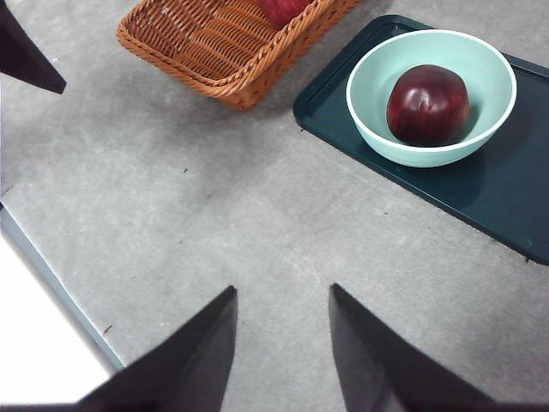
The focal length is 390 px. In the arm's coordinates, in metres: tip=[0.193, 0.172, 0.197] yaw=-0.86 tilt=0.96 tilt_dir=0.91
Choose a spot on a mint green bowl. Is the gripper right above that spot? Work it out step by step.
Mint green bowl: at (485, 70)
Where the gripper would land: (348, 378)
Error right in the image ≈ 0.132 m
Error up in the image ≈ 0.213 m
Image right, in the arm's axes = (cos(yaw), sin(yaw)) = (cos(-0.86), sin(-0.86)) = (0.652, -0.758)
Image up, in the arm's axes = (-sin(yaw), cos(yaw)) = (0.758, 0.652)
Move = error right × image right + error up × image up = 0.132 × (0.652, -0.758) + 0.213 × (0.758, 0.652) = (0.248, 0.039) m
Goal = tip + move = (0.193, 0.172) + (0.248, 0.039) = (0.441, 0.211) m
Length of the move = √(0.248² + 0.039²) = 0.251 m
Lined up (within 0.02 m)? 0.251 ≥ 0.02, so no
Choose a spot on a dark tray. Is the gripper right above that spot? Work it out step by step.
Dark tray: at (494, 189)
Where the gripper would land: (348, 378)
Error right in the image ≈ 0.125 m
Error up in the image ≈ 0.131 m
Image right, in the arm's axes = (cos(yaw), sin(yaw)) = (cos(-0.86), sin(-0.86)) = (0.652, -0.758)
Image up, in the arm's axes = (-sin(yaw), cos(yaw)) = (0.758, 0.652)
Move = error right × image right + error up × image up = 0.125 × (0.652, -0.758) + 0.131 × (0.758, 0.652) = (0.181, -0.009) m
Goal = tip + move = (0.193, 0.172) + (0.181, -0.009) = (0.374, 0.163) m
Length of the move = √(0.181² + (-0.009)²) = 0.181 m
Lined up (within 0.02 m)? 0.181 ≥ 0.02, so no
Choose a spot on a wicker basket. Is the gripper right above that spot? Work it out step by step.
Wicker basket: at (220, 46)
Where the gripper would land: (348, 378)
Error right in the image ≈ -0.113 m
Error up in the image ≈ 0.351 m
Image right, in the arm's axes = (cos(yaw), sin(yaw)) = (cos(-0.86), sin(-0.86)) = (0.652, -0.758)
Image up, in the arm's axes = (-sin(yaw), cos(yaw)) = (0.758, 0.652)
Move = error right × image right + error up × image up = -0.113 × (0.652, -0.758) + 0.351 × (0.758, 0.652) = (0.192, 0.315) m
Goal = tip + move = (0.193, 0.172) + (0.192, 0.315) = (0.385, 0.487) m
Length of the move = √(0.192² + 0.315²) = 0.369 m
Lined up (within 0.02 m)? 0.369 ≥ 0.02, so no
